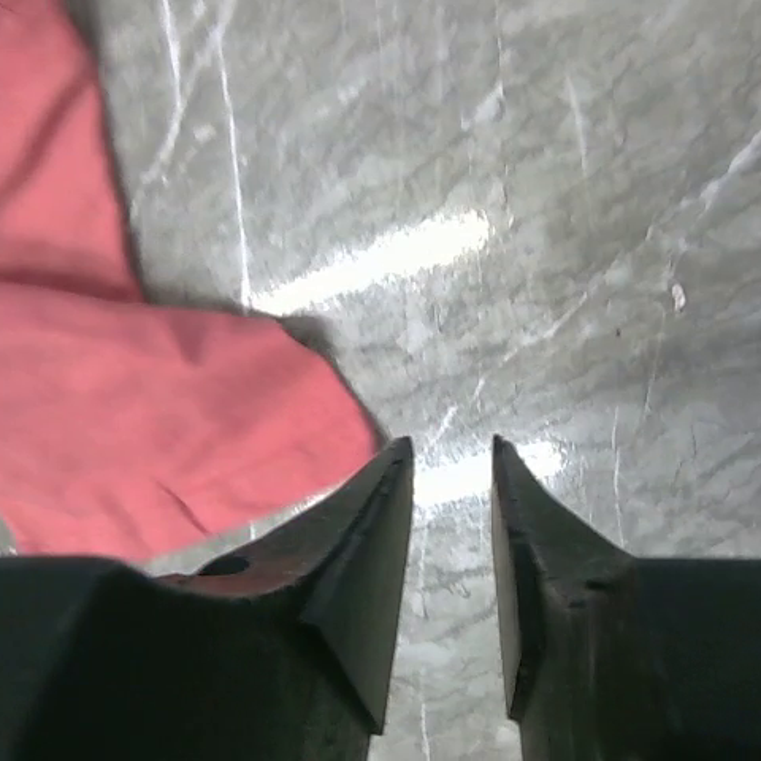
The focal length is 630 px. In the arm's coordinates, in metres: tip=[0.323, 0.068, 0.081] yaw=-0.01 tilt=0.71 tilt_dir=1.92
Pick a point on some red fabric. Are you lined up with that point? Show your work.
Red fabric: pixel (130, 428)
Where the gripper would land if it went straight down: (517, 389)
Error right in the picture ≈ -0.161 m
Error up in the picture ≈ -0.026 m
Picture right, in the arm's axes = (cos(yaw), sin(yaw)) = (cos(-0.01), sin(-0.01)) = (1.000, -0.010)
Picture up, in the arm's axes = (-sin(yaw), cos(yaw)) = (0.010, 1.000)
Move = error right × picture right + error up × picture up = -0.161 × (1.000, -0.010) + (-0.026) × (0.010, 1.000) = (-0.161, -0.024) m
Target = tip + move = (0.323, 0.068) + (-0.161, -0.024) = (0.162, 0.044) m
Distance to move = √((-0.161)² + (-0.024)²) = 0.163 m
Lined up (within 0.02 m)? 0.163 ≥ 0.02, so no
